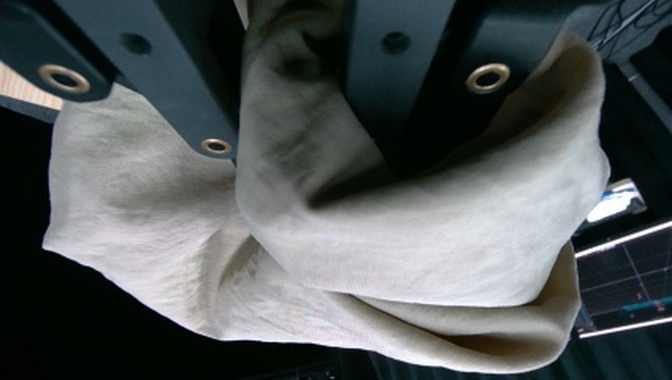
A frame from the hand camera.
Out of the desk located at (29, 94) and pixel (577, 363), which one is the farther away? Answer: pixel (577, 363)
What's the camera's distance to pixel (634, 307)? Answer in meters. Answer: 1.53 metres
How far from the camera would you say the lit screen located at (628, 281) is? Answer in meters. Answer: 1.56 metres
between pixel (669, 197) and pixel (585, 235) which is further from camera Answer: pixel (585, 235)
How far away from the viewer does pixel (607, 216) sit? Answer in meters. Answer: 1.45 metres
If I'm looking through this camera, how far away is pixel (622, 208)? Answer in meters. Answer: 1.41 metres
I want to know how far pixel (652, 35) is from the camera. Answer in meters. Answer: 1.59 metres
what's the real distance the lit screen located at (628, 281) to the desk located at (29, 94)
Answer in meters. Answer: 2.15 metres
